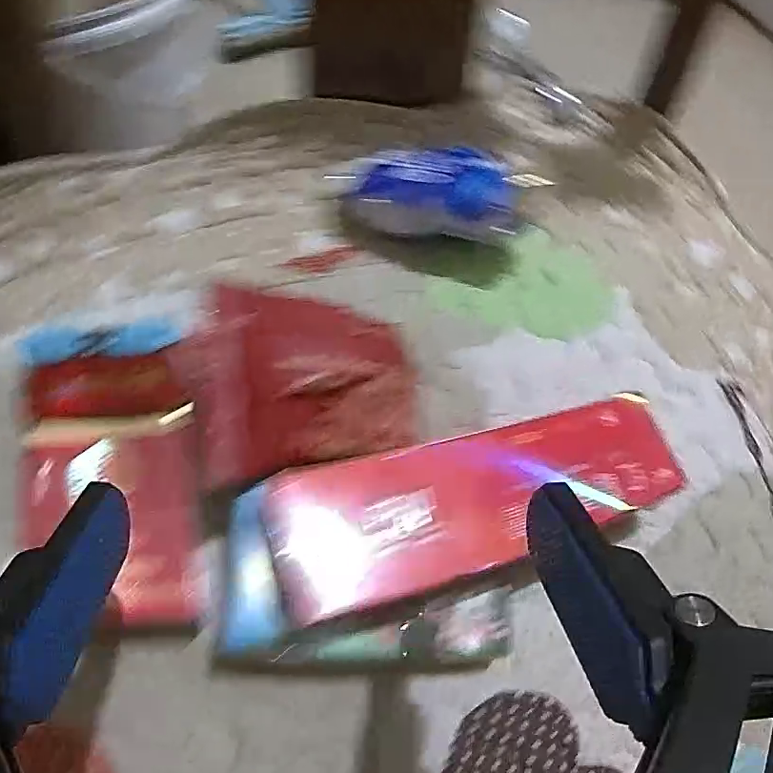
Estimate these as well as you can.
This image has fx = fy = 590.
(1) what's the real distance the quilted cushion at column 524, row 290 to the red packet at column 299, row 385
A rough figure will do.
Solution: Around 5 inches.
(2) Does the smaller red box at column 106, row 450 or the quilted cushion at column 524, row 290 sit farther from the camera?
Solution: The quilted cushion.
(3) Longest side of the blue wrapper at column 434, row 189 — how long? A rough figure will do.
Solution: Around 3 inches.
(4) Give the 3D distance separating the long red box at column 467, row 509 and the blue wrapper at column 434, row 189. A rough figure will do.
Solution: Around 6 inches.
